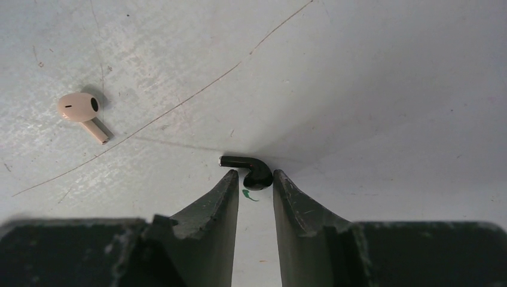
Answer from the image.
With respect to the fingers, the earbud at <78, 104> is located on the left.
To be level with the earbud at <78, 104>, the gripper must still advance 1.7cm.
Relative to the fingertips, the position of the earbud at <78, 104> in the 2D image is higher.
